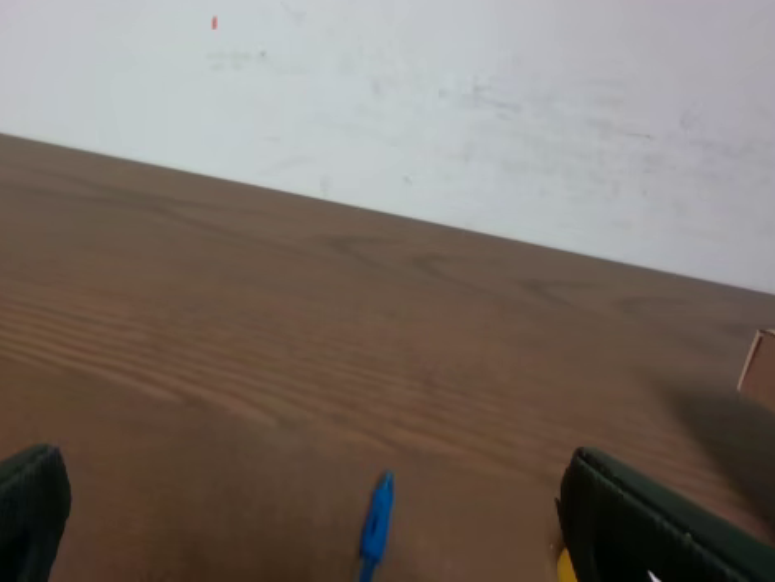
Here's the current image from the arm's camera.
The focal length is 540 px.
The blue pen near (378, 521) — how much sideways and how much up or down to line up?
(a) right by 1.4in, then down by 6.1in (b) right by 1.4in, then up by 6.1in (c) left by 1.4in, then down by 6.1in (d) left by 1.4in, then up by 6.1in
a
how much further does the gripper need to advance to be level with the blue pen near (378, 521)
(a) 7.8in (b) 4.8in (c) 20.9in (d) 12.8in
b
